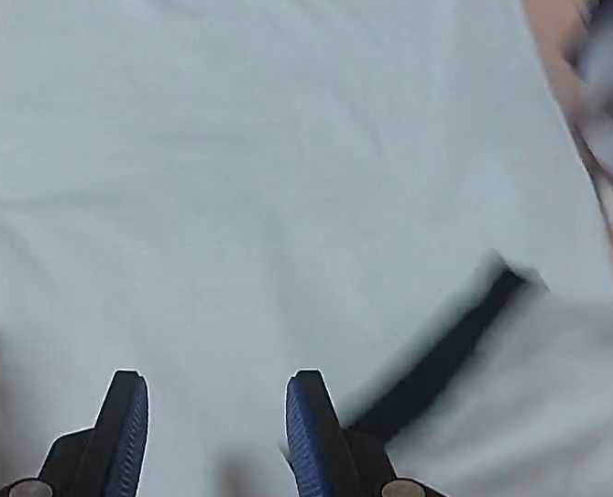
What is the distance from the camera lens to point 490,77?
0.28m

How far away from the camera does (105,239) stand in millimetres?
241

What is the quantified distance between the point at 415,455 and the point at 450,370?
0.04 meters

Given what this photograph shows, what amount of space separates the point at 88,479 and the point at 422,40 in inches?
10.92

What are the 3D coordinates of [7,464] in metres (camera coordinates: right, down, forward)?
(-0.112, 0.085, 0.185)

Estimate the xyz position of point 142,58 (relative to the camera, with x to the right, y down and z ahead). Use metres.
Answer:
(-0.092, -0.109, 0.302)

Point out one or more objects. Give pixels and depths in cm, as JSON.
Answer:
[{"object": "navy-edged sleeve", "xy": [459, 346], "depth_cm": 21.4}]

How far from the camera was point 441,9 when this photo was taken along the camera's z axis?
0.996 feet

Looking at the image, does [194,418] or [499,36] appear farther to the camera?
[499,36]

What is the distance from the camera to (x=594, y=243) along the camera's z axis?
0.23 m

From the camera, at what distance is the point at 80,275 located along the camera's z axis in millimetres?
231

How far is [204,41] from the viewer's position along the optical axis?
304 millimetres

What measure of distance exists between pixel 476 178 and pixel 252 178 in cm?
10.2

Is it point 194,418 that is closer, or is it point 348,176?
point 194,418

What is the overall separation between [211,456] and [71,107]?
20.0cm

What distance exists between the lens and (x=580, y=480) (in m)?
0.18

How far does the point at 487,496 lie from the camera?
184 mm

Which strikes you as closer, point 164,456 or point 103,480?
point 103,480
